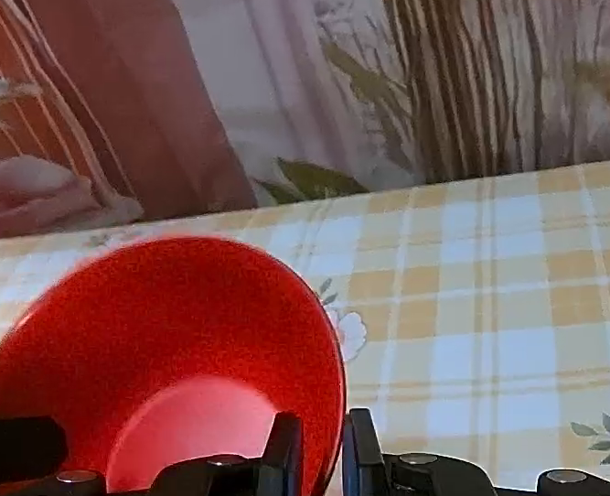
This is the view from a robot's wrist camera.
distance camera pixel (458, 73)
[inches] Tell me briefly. Pixel (458, 73) lies at roughly 17.2 in from the camera.
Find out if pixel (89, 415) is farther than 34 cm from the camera no
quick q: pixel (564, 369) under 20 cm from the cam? no
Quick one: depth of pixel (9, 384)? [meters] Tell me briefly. Pixel (9, 384) is at a depth of 0.184 m.
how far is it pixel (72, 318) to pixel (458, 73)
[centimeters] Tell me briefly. The Euclidean distance from pixel (72, 318) to pixel (458, 73) measures 32.7 cm.
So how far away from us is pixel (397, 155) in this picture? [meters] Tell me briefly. Pixel (397, 155) has a depth from the camera of 0.501 m.
